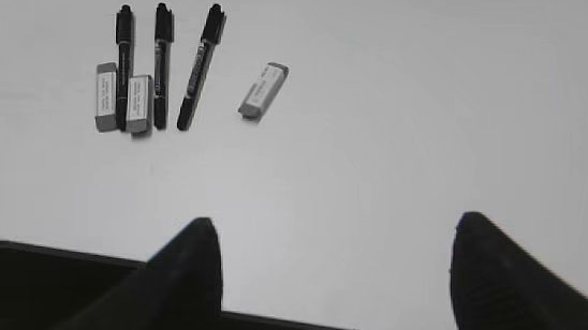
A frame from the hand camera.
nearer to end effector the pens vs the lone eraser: lone eraser
